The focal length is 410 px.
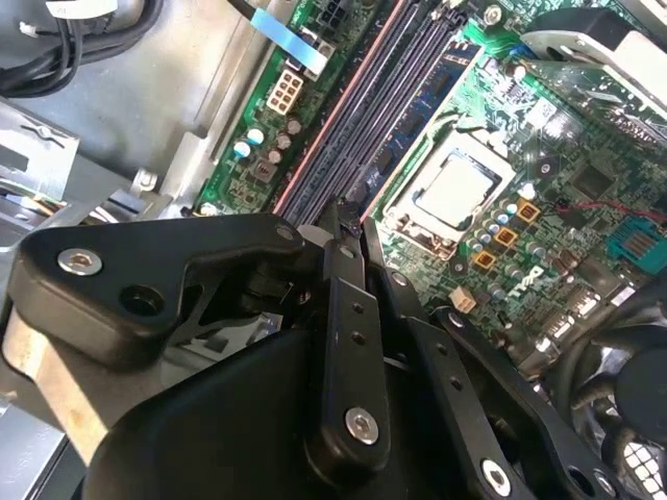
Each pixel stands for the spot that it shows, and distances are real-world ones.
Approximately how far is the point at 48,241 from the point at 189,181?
16.8 centimetres

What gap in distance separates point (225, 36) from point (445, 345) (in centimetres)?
18.7

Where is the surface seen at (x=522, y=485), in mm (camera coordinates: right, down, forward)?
(31, 38, 65)

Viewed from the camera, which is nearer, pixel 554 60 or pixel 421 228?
pixel 554 60

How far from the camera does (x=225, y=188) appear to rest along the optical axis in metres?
0.226

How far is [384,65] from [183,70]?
0.103 meters

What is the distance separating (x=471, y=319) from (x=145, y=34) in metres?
0.254

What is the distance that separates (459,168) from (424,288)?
0.266 ft

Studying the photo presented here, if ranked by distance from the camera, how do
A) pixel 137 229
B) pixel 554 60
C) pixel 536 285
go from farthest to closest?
1. pixel 536 285
2. pixel 554 60
3. pixel 137 229

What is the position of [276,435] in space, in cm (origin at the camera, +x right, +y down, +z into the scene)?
(-0.9, 2.9, 6.3)

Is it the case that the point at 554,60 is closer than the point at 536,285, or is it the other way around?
the point at 554,60

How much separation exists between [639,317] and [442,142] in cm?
13.3

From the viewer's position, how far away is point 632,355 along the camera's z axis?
0.199 metres

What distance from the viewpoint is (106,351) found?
0.211 feet

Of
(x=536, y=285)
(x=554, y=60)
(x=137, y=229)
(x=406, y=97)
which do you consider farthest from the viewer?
(x=536, y=285)

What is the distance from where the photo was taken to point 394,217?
23.6 cm

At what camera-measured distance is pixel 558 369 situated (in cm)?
22.9

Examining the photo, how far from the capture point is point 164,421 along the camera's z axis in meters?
0.057

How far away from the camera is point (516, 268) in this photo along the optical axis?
0.258 meters

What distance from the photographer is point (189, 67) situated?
0.694 ft

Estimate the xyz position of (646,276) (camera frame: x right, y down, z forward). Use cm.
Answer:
(17.2, 1.5, 22.3)

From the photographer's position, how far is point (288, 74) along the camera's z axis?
19.2 cm

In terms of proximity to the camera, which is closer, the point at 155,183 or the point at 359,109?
the point at 359,109
